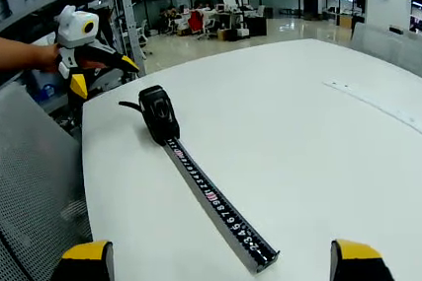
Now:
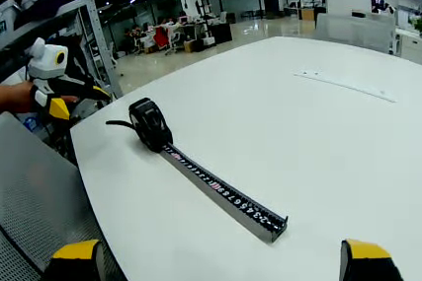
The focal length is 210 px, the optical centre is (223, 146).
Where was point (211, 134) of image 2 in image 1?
[222, 135]
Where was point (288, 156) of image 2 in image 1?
[298, 176]
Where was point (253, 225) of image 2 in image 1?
[241, 251]
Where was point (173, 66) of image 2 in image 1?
[204, 52]
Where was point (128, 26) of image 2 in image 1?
[165, 6]
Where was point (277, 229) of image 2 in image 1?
[265, 261]
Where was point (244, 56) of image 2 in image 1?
[274, 54]
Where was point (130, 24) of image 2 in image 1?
[167, 4]
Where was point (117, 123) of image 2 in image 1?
[129, 105]
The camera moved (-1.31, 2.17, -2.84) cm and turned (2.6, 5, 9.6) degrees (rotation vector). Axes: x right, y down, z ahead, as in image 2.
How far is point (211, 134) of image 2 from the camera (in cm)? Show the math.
Match in image 1: (222, 135)
Lens distortion: small
With the camera's turn undone = (222, 135) rotated by (-2.6, -5, -9.6) degrees = (203, 146)
Parallax in y = 146 - 134 = 12 px
Pixels from centre = 146 - 146 = 0 px
Depth = (focal length * move down - pixels from centre * move ahead) / parallax = (210 * 2.17 - 0 * (-2.84)) / 12 = (455.7 - 0) / 12 = 455.7 / 12 = 38.0 cm
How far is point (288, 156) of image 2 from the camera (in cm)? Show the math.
Match in image 1: (298, 176)
Lens distortion: small
With the camera's turn undone = (298, 176) rotated by (-2.6, -5, -9.6) degrees = (283, 174)
Parallax in y = 174 - 156 = 18 px
Pixels from centre = 174 - 146 = 28 px
Depth = (focal length * move down - pixels from centre * move ahead) / parallax = (210 * 2.17 - 28 * (-2.84)) / 18 = (455.7 - (-79.52)) / 18 = 535.22 / 18 = 29.7 cm
